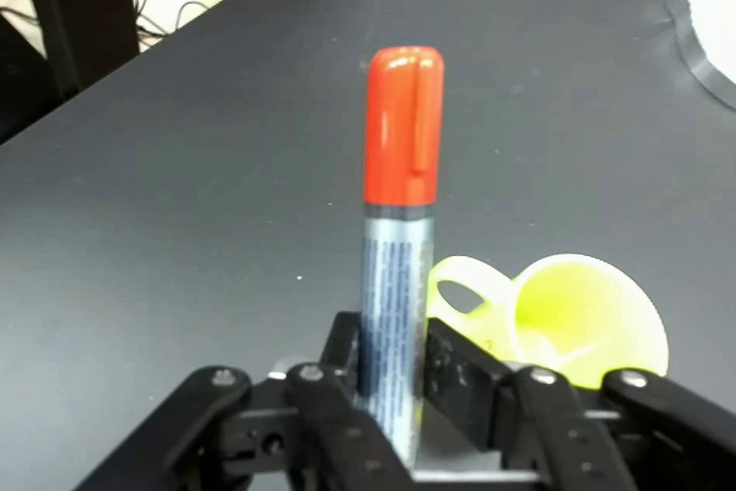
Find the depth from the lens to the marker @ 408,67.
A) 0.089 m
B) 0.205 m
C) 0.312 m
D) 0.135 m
D

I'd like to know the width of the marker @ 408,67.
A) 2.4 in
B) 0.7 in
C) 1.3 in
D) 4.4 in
B

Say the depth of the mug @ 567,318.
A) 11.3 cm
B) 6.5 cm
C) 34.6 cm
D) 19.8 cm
C

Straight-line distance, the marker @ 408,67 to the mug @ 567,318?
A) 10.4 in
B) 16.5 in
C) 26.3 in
A

